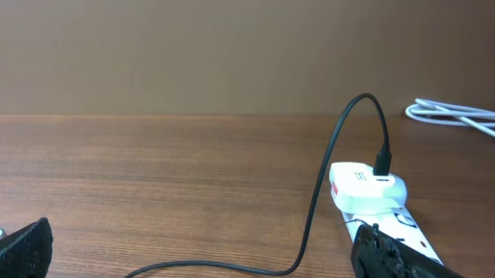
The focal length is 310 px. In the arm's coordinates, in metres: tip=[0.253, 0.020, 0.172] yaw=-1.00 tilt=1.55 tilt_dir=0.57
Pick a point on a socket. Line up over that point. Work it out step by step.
Socket: pixel (379, 204)
Spot straight below the gripper: below the image
Error right in the image ≈ 0.178 m
Error up in the image ≈ 0.186 m
Image right, in the arm's axes = (cos(yaw), sin(yaw)) = (cos(-1.00), sin(-1.00)) = (0.540, -0.841)
Image up, in the arm's axes = (-sin(yaw), cos(yaw)) = (0.841, 0.540)
Move = error right × image right + error up × image up = 0.178 × (0.540, -0.841) + 0.186 × (0.841, 0.540) = (0.253, -0.049) m
New position = tip + move = (0.253, 0.020) + (0.253, -0.049) = (0.506, -0.029) m
Length of the move = √(0.253² + (-0.049)²) = 0.258 m
Lined up already (within 0.02 m)? 0.258 ≥ 0.02, so no
